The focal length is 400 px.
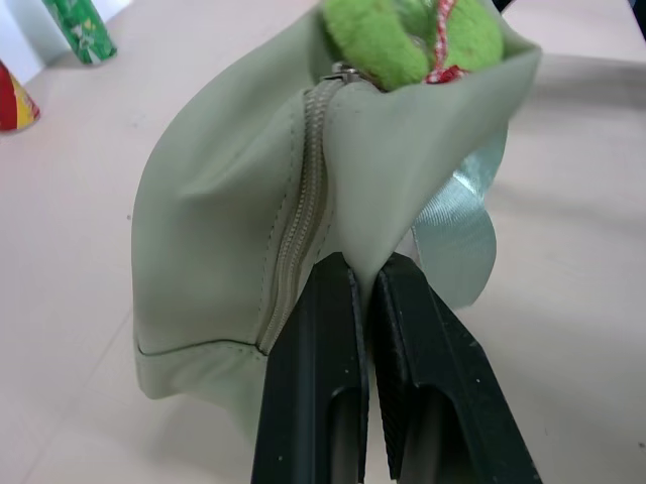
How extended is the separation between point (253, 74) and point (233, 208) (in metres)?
0.040

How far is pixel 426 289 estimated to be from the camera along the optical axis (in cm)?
7.1

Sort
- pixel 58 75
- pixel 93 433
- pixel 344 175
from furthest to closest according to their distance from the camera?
pixel 58 75, pixel 93 433, pixel 344 175

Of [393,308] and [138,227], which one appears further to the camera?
[138,227]

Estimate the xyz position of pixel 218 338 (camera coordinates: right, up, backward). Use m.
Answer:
(-0.034, -0.030, -0.126)

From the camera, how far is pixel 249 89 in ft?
0.366

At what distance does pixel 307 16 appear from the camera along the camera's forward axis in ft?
0.387

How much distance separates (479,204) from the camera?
0.441 feet

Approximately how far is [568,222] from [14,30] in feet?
2.377

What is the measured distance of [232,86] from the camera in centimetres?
11.1

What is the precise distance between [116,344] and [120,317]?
0.073ft

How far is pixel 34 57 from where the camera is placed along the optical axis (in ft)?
1.905

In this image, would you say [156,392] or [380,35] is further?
[156,392]

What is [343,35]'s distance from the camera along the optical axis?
115mm

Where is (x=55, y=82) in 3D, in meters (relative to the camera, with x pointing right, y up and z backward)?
(-0.381, 0.228, -0.555)

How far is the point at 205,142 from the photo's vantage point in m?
0.107

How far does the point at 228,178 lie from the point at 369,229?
0.040 m

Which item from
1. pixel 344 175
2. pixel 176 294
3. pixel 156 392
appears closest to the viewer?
pixel 344 175

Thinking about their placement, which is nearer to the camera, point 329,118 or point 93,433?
point 329,118

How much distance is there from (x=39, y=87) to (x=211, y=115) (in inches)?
23.90

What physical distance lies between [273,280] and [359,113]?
0.172 ft

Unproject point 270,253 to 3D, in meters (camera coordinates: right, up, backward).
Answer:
(-0.015, -0.003, -0.113)

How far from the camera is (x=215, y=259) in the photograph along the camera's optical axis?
0.112m
